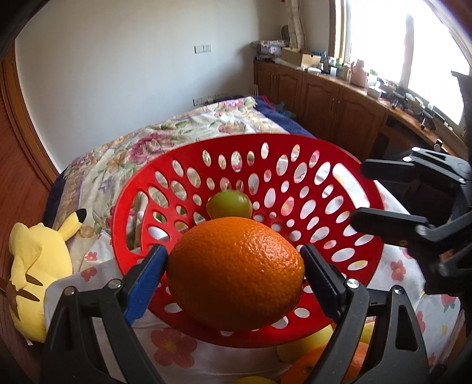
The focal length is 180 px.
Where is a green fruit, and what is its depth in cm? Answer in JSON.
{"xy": [228, 203], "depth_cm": 20.7}
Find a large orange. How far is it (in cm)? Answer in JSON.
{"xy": [235, 273], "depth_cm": 7.3}
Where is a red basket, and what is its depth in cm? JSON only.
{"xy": [302, 184], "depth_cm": 21.9}
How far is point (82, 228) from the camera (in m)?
0.519
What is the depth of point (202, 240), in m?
0.086
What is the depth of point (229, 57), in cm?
150.7
